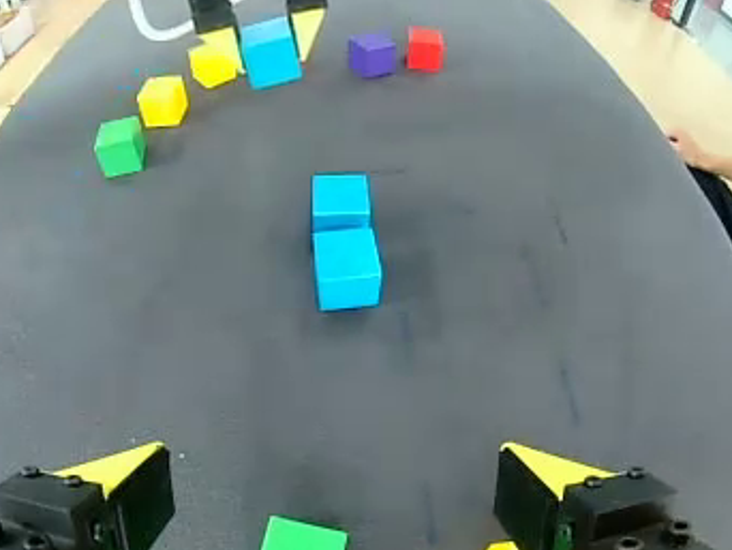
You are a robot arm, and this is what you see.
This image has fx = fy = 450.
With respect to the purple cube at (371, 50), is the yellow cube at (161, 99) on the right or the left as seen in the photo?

left

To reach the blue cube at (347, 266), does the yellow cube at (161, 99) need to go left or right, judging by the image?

right

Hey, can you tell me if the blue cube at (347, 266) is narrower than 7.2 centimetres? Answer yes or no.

yes

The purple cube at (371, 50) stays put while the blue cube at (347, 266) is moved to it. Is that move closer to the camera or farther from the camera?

farther

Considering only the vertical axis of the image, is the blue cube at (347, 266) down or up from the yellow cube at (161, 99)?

down

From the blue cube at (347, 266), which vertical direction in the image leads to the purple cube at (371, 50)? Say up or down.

up

